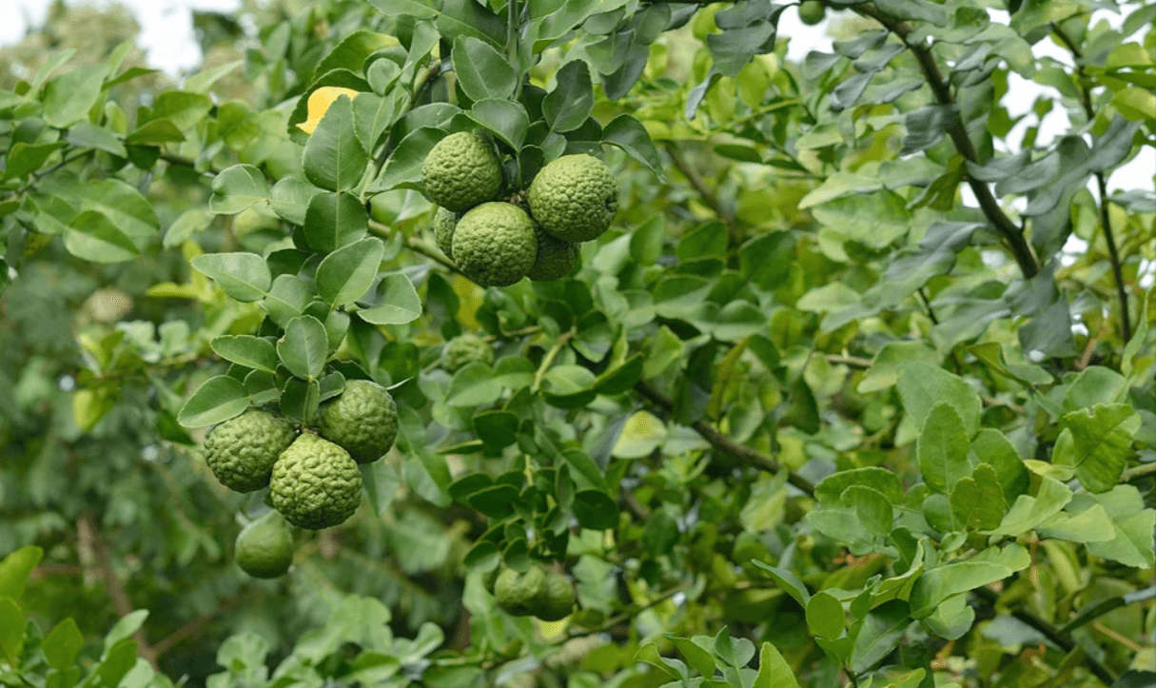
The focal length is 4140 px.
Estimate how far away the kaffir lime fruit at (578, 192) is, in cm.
241.6
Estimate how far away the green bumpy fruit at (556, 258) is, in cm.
247.8
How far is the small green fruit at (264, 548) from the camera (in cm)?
272.9
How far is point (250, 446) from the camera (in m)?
2.420
